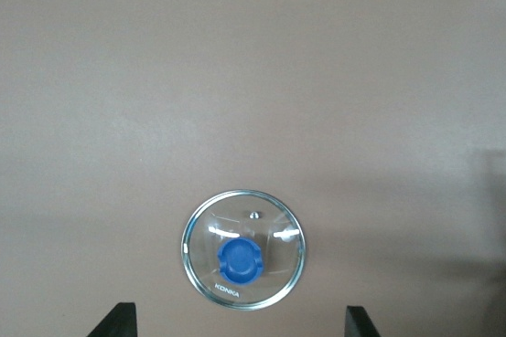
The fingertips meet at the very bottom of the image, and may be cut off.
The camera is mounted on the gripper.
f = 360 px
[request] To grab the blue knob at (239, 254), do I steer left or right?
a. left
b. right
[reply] a
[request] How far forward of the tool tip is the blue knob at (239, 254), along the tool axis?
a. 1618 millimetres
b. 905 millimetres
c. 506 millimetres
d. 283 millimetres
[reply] d
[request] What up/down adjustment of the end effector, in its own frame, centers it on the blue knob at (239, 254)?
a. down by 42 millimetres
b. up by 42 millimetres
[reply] a
